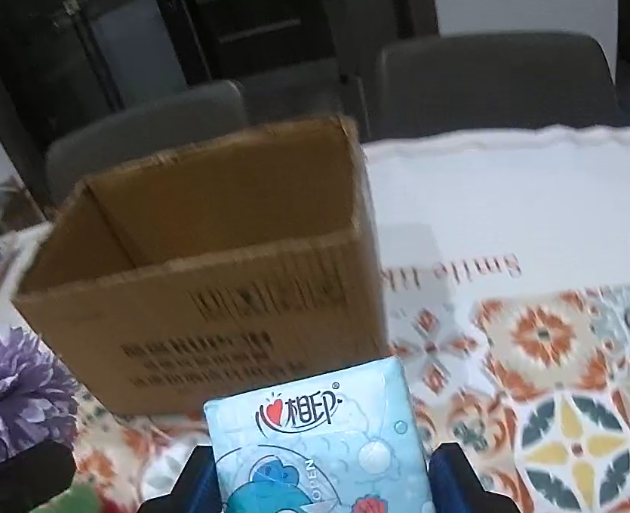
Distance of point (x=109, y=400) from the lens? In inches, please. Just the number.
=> 13.2
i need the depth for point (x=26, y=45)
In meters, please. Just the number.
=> 1.348
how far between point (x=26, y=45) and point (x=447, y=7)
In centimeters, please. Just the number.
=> 142.6
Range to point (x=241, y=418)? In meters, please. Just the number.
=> 0.107
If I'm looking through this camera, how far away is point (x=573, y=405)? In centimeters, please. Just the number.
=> 27.7
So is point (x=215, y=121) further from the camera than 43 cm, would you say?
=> Yes
